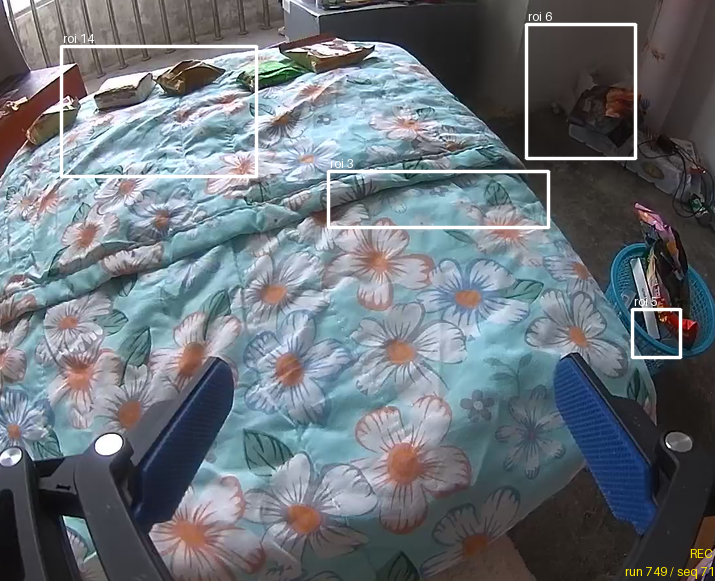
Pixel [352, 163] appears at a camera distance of 0.325 metres.
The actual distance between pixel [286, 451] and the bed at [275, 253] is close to 0.142 metres.
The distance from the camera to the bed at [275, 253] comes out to 0.287 metres.
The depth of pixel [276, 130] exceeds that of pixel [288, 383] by 0.137 metres.
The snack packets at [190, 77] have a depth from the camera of 0.427 metres.
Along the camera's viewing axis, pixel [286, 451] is 0.204 metres out.
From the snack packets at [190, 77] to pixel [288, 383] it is 0.413 metres.
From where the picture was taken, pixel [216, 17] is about 1.819 metres away.
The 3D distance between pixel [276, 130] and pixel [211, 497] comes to 0.319 metres.
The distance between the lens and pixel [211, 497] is 0.185 metres.
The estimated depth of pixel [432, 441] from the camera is 0.201 metres.
